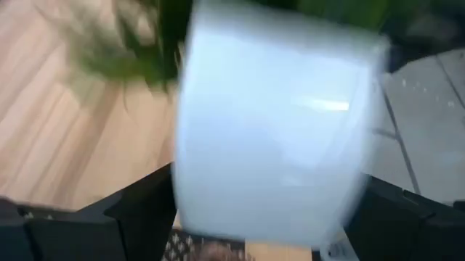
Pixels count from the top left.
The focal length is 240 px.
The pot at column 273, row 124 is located 33 millimetres from the end effector's fingertips.
